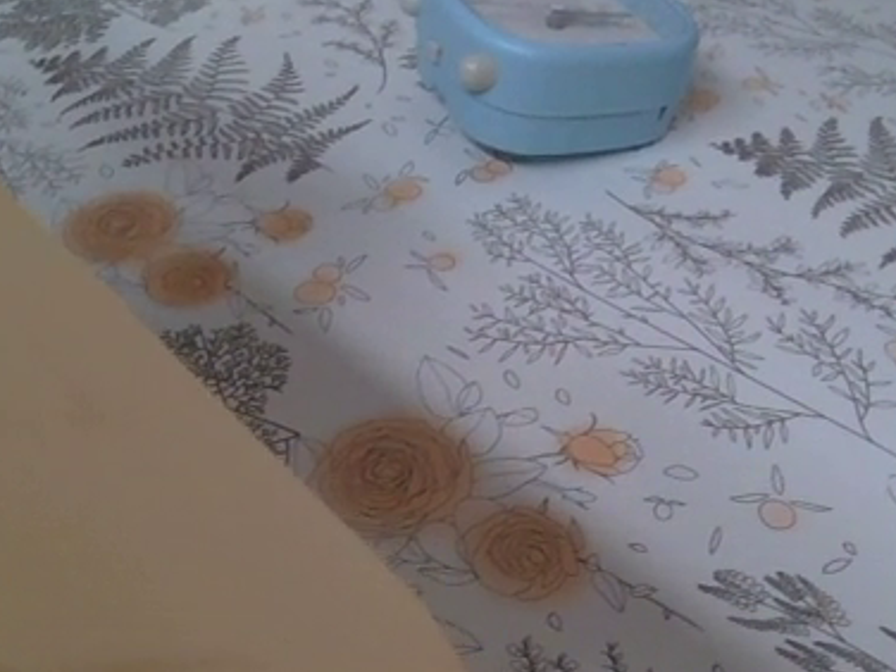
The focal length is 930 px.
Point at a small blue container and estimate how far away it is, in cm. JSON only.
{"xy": [573, 63], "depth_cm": 30.3}
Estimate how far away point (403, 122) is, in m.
0.360
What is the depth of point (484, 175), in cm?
33.6
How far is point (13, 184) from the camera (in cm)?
33.9
